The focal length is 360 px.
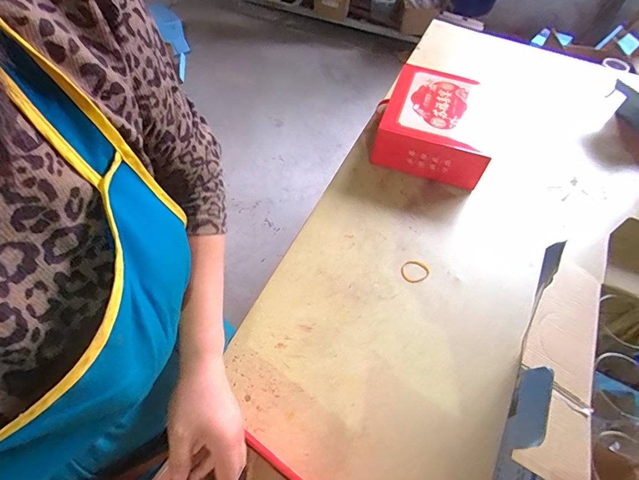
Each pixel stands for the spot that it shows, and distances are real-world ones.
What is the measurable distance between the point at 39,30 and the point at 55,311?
14.7cm

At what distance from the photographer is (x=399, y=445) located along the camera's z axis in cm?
59.3

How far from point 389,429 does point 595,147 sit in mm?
1064

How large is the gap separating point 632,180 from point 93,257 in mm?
1296

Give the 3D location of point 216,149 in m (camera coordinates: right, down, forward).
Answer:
(-0.113, -0.099, 0.399)

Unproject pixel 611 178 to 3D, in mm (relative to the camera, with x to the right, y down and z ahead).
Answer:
(817, -173, 1019)

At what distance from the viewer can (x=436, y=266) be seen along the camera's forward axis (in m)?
0.793

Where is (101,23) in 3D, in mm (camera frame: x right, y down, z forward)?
(-124, -123, 207)

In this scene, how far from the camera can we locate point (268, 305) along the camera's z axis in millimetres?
719

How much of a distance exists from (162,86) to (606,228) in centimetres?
100.7

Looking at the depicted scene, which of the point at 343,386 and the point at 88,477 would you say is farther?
the point at 343,386

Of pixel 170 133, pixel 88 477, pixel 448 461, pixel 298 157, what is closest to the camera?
pixel 170 133

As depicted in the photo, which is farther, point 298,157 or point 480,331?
point 298,157

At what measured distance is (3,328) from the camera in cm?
17.7

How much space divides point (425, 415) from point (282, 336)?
283 mm

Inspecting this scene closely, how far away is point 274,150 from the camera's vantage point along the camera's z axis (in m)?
2.084

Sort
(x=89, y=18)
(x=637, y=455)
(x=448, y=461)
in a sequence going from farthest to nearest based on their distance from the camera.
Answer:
1. (x=448, y=461)
2. (x=637, y=455)
3. (x=89, y=18)

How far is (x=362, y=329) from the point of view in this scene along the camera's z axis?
704 millimetres

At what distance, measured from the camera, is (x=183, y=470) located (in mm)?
365

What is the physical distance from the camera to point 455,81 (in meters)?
1.035

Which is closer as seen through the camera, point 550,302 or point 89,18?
point 89,18

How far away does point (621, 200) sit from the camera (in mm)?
945

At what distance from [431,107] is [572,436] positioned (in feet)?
2.611
